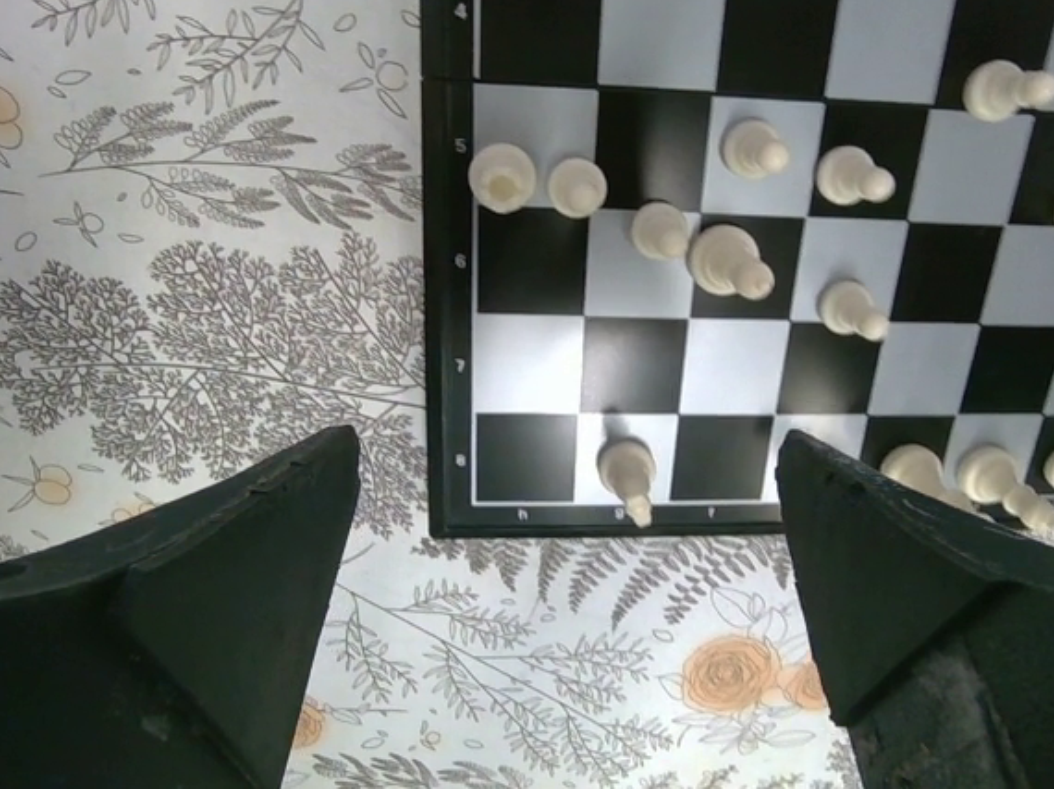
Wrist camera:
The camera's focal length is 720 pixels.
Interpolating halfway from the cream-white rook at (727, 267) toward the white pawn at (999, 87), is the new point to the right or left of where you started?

Right

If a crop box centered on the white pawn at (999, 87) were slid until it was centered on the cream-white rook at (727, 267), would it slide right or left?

Left

